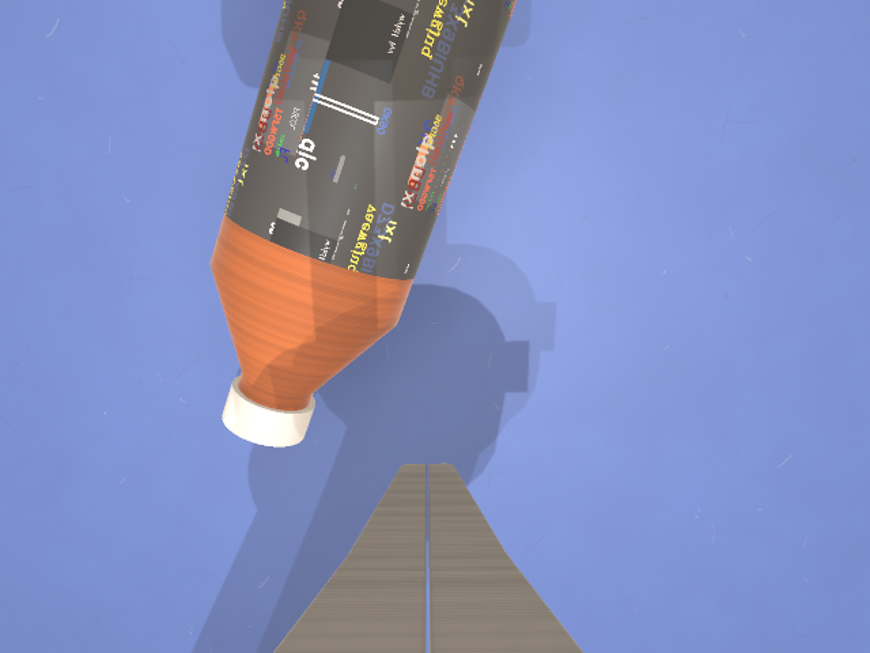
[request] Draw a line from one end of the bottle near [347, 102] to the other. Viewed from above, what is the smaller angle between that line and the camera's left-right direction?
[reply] around 70 degrees
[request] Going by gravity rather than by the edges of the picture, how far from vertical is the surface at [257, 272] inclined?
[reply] around 69 degrees
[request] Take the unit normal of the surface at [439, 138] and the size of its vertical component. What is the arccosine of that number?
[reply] around 50 degrees
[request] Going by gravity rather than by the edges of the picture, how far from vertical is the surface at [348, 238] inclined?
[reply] around 73 degrees
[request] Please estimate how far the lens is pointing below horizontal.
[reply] around 76 degrees
